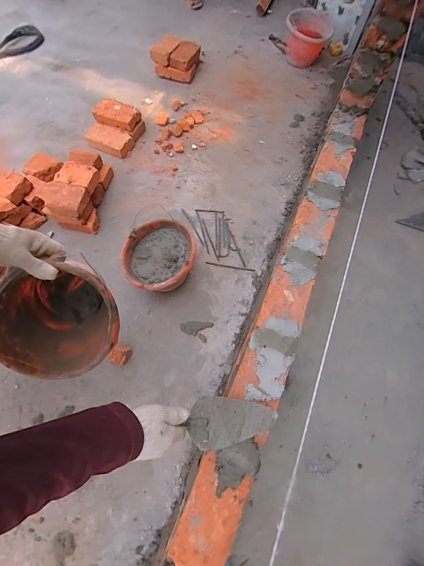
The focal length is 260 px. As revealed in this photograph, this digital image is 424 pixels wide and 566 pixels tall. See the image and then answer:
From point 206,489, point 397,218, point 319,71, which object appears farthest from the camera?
point 319,71

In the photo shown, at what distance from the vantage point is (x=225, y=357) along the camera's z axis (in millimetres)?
866

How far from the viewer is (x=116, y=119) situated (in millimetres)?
1170

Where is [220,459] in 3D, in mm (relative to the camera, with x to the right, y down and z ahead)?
(17, 344, 515)

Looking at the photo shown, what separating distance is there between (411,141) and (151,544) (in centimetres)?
178.1

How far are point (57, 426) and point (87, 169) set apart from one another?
927 millimetres

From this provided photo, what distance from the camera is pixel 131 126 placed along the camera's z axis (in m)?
1.178

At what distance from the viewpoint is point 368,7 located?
1.283 meters

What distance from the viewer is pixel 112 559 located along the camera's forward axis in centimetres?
66.7

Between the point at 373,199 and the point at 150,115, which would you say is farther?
the point at 150,115

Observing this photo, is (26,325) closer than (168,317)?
Yes

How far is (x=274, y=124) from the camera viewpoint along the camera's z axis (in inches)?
51.05

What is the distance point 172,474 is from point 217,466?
12.04 inches

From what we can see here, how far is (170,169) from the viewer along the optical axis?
3.838 ft

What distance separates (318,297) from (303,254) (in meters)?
0.278

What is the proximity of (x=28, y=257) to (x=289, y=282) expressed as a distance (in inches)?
21.46

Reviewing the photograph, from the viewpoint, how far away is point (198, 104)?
1.344 m

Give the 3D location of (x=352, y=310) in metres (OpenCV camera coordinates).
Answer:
(0.502, 0.100, 0.935)

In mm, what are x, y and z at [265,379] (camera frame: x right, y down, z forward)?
(116, 209, 571)

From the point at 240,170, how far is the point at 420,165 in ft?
2.585

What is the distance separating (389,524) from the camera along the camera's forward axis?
2.270 feet

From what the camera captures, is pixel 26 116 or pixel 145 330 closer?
pixel 145 330

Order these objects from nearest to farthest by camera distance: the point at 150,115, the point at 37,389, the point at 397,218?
the point at 37,389 → the point at 397,218 → the point at 150,115
